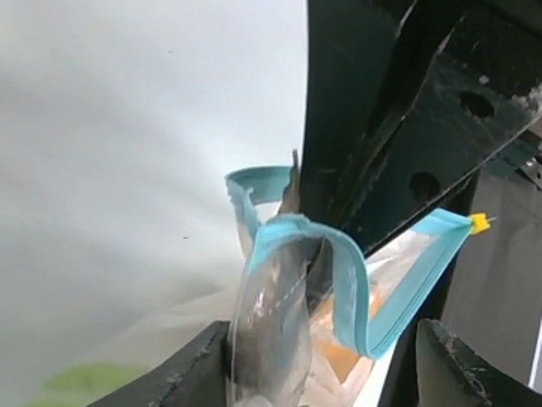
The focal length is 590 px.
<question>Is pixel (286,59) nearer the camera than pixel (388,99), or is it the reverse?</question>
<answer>pixel (388,99)</answer>
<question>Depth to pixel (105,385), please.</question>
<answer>269 millimetres</answer>
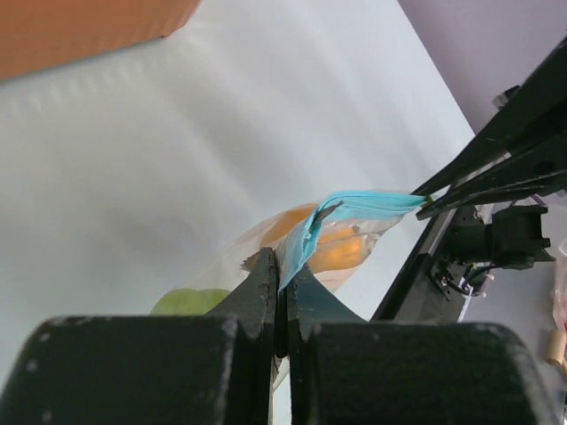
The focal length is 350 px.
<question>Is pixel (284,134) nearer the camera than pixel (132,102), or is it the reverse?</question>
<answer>pixel (132,102)</answer>
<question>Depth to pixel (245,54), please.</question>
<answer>424 millimetres</answer>
